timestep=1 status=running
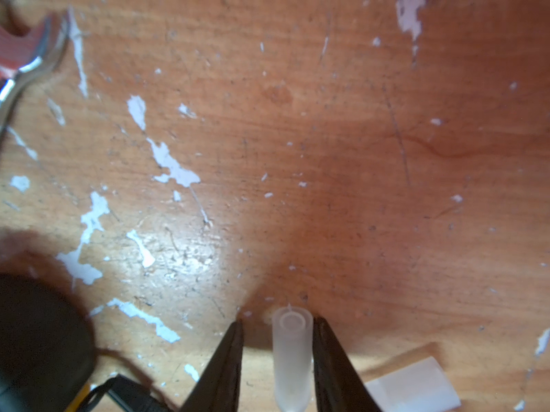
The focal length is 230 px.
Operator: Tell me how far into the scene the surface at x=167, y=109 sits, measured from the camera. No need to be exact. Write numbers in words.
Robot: seventy-six millimetres
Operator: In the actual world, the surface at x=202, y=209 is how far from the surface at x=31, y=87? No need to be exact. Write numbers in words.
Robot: sixty-six millimetres
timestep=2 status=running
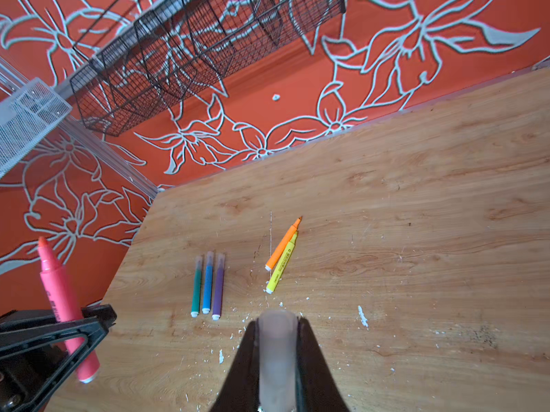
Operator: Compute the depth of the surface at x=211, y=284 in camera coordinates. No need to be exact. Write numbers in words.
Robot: five hundred twelve millimetres
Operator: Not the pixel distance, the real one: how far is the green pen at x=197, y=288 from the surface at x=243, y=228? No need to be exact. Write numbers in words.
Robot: one hundred sixty millimetres
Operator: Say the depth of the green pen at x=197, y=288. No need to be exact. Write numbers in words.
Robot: five hundred nineteen millimetres
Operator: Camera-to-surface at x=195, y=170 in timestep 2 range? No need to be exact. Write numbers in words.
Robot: eight hundred twenty-three millimetres
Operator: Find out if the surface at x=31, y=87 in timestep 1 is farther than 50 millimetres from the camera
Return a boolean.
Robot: true
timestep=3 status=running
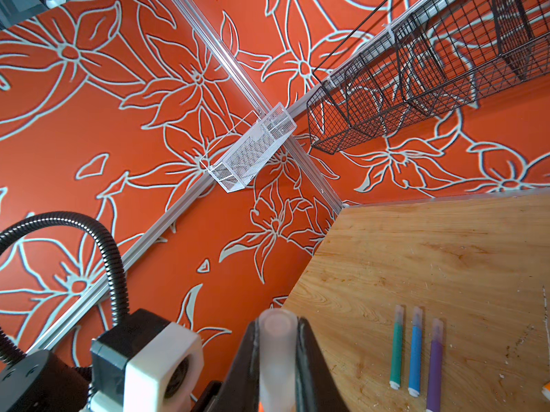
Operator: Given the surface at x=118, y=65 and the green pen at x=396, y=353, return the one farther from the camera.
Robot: the surface at x=118, y=65
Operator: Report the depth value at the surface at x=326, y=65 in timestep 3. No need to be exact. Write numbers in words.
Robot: five hundred fifty millimetres
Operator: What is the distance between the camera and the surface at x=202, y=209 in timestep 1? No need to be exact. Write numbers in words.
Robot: eighty-five millimetres
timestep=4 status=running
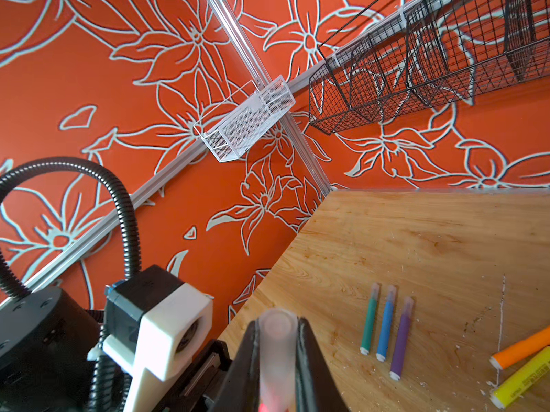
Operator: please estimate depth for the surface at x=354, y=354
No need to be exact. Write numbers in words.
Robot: four hundred thirty-five millimetres
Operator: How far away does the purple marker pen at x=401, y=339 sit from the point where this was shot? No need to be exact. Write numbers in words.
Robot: three hundred ninety-seven millimetres
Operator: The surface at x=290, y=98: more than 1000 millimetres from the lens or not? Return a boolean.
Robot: false
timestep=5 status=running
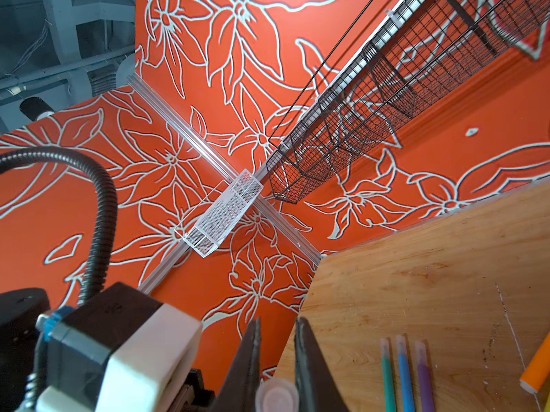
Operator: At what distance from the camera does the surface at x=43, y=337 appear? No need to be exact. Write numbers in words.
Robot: ninety-eight millimetres
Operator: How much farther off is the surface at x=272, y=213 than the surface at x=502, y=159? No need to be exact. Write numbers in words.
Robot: four hundred fifty-nine millimetres
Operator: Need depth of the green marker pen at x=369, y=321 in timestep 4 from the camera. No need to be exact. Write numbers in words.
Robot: four hundred forty-nine millimetres
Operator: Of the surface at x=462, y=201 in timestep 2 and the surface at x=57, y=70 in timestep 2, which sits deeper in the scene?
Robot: the surface at x=57, y=70 in timestep 2
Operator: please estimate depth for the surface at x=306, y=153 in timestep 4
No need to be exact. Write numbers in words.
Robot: eight hundred seventy-six millimetres
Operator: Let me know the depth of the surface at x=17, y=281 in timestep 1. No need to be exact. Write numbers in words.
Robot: eighty-eight millimetres
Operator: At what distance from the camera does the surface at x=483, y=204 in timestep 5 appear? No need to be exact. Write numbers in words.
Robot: four hundred eighty-six millimetres
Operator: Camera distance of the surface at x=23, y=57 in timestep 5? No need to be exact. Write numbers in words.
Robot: one thousand nine hundred thirty-three millimetres
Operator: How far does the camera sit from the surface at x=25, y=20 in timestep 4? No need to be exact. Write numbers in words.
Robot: four hundred seventy-seven millimetres
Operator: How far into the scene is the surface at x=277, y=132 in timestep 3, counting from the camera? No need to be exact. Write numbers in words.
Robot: six hundred fifty-one millimetres
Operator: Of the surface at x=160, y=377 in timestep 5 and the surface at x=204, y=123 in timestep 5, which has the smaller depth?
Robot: the surface at x=160, y=377 in timestep 5
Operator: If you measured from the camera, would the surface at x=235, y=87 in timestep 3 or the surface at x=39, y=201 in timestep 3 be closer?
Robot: the surface at x=39, y=201 in timestep 3
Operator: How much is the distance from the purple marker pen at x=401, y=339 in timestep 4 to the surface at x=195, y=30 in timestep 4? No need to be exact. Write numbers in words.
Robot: eight hundred sixty millimetres
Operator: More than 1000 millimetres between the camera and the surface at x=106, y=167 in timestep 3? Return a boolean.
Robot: false
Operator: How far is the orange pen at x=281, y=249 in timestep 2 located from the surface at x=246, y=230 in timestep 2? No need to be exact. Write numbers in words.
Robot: one hundred twenty-eight millimetres
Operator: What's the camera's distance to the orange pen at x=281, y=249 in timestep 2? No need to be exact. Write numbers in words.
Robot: four hundred sixty-seven millimetres
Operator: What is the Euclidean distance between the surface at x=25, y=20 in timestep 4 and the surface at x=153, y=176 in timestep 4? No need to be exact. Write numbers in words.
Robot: three hundred seventy-four millimetres
